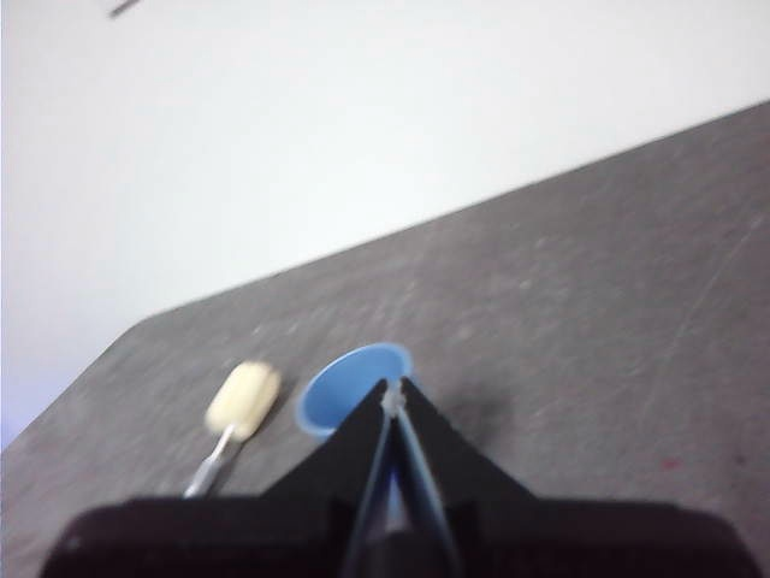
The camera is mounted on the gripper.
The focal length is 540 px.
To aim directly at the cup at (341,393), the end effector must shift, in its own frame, down.
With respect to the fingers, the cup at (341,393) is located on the left.
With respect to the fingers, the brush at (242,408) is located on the left.
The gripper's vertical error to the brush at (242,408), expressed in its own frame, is 23.2 cm down.
